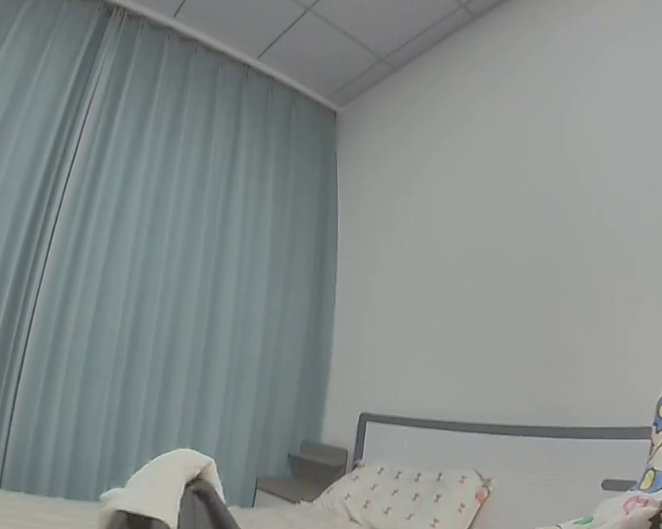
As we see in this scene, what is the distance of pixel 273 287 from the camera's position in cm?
227.5

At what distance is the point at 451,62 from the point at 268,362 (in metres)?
1.97

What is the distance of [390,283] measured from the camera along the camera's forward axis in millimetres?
2300

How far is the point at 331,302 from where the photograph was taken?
2.56m

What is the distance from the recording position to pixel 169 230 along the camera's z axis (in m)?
1.88

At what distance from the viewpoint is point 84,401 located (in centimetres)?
143.3

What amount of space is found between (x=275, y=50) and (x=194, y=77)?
0.58 meters

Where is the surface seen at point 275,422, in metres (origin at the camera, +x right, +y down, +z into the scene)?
(-0.267, 0.859, 2.176)

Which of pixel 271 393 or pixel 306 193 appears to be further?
pixel 306 193

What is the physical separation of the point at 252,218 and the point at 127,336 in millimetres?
964

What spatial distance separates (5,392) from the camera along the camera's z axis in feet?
3.94

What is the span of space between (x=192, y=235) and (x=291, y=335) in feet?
2.61

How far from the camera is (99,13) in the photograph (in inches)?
71.64

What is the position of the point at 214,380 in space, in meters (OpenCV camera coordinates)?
(-0.537, 0.569, 1.908)

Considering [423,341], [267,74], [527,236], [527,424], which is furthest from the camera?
[267,74]

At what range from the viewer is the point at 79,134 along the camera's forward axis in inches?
63.47

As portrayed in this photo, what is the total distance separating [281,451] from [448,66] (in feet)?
7.71

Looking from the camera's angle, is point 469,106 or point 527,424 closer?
point 527,424

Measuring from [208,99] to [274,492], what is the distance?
218.9 cm

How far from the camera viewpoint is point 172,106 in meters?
2.03

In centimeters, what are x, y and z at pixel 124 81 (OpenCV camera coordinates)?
(-101.2, -98.0, 184.6)

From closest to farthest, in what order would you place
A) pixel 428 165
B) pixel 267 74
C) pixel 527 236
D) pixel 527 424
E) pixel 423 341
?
pixel 527 424 < pixel 527 236 < pixel 423 341 < pixel 428 165 < pixel 267 74

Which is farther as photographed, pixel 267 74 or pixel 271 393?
pixel 267 74
